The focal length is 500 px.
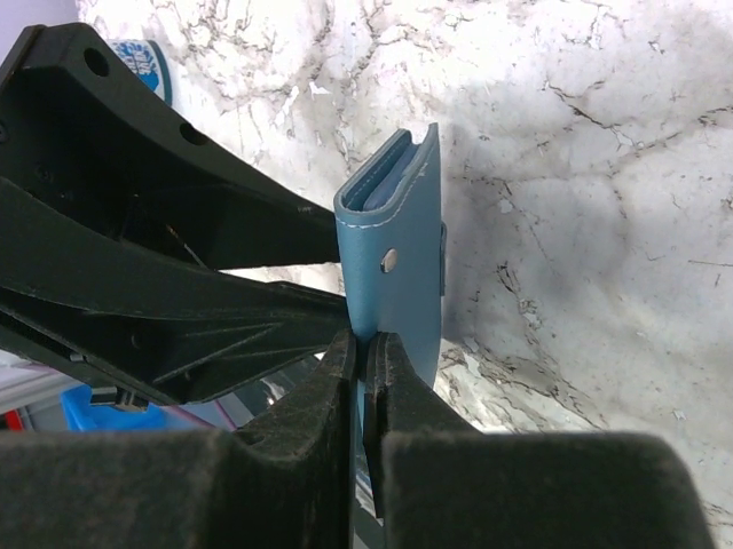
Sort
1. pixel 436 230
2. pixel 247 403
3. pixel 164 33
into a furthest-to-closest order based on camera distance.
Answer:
pixel 247 403 → pixel 164 33 → pixel 436 230

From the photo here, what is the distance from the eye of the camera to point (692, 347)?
0.147 metres

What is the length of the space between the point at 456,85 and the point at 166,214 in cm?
11.8

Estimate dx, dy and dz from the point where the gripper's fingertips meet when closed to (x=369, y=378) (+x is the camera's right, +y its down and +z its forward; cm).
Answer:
(0.0, 0.3, -4.4)

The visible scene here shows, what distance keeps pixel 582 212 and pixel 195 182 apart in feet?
0.420

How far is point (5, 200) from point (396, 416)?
9.6cm

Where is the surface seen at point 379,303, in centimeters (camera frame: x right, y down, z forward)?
(0.4, 0.8, 13.5)

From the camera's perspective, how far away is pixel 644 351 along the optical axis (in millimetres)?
160

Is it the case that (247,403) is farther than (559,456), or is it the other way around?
(247,403)

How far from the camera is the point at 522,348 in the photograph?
0.200m

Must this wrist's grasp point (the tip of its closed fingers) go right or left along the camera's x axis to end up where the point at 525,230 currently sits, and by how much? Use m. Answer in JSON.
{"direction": "right", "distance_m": 0.059}

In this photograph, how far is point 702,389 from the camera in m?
0.148

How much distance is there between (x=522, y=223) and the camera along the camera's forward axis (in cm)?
18.4

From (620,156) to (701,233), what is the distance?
0.033 meters

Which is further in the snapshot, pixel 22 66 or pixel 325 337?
pixel 325 337

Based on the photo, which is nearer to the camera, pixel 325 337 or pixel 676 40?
pixel 676 40

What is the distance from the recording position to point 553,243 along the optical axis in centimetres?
17.6

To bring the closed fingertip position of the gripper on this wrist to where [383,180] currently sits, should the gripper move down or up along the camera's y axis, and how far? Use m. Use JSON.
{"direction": "up", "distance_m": 0.047}

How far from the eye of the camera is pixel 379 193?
13.9 centimetres

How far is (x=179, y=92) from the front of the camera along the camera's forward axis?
41.1 centimetres

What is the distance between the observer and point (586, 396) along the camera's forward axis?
0.597 ft

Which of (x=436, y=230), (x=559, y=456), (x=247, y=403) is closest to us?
(x=559, y=456)

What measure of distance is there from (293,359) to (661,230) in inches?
5.05

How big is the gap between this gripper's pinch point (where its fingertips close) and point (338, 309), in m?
0.018

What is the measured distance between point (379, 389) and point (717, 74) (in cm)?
12.0

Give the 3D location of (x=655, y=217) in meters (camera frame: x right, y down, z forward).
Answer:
(0.088, -0.017, 0.146)

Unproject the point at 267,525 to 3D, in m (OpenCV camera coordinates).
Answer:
(-0.008, 0.021, 0.042)
